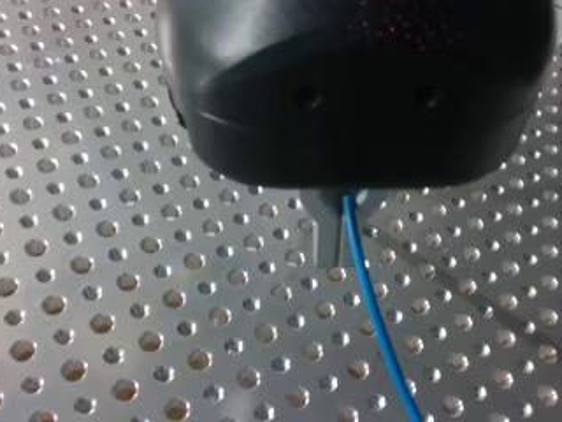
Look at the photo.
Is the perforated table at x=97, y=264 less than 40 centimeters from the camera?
Yes
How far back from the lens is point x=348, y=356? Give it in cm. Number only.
21.7
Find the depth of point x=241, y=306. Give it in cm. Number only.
22.2
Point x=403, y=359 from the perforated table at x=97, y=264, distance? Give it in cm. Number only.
13.3
